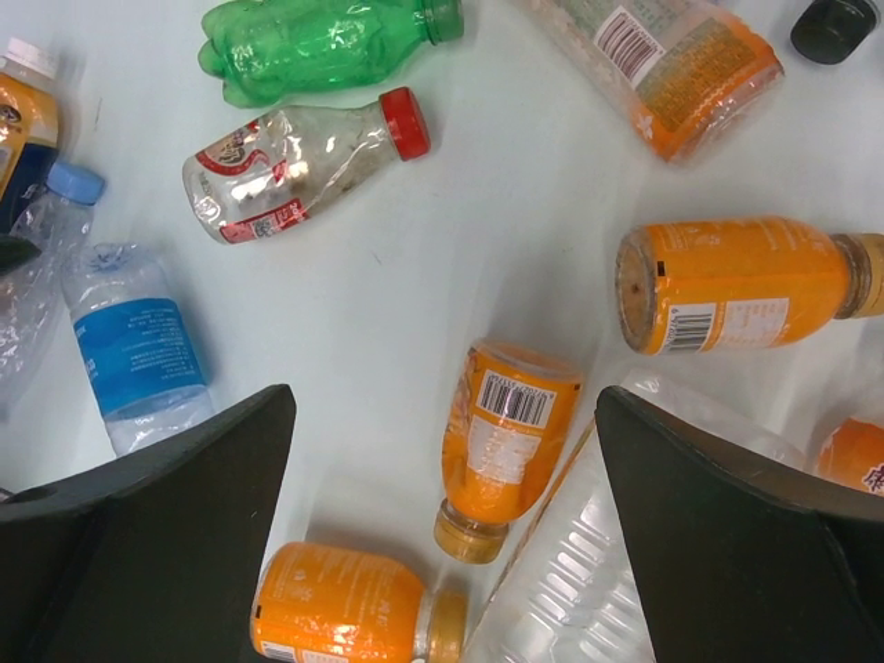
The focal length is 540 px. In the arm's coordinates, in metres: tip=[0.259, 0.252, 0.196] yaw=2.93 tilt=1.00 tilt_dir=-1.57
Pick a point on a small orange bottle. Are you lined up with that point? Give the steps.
Small orange bottle: pixel (504, 435)
Going straight down, the gripper lands at: (524, 387)
Error right in the picture ≈ -0.011 m
Error up in the picture ≈ -0.024 m
Picture right, in the arm's axes = (cos(yaw), sin(yaw)) = (cos(2.93), sin(2.93)) = (-0.978, 0.210)
Picture up, in the arm's axes = (-sin(yaw), cos(yaw)) = (-0.210, -0.978)
Move = error right × picture right + error up × picture up = -0.011 × (-0.978, 0.210) + (-0.024) × (-0.210, -0.978) = (0.016, 0.021) m
Target = tip + move = (0.259, 0.252) + (0.016, 0.021) = (0.275, 0.273) m
Distance to move = √(0.016² + 0.021²) = 0.026 m
Lined up (within 0.02 m)? 0.026 ≥ 0.02, so no
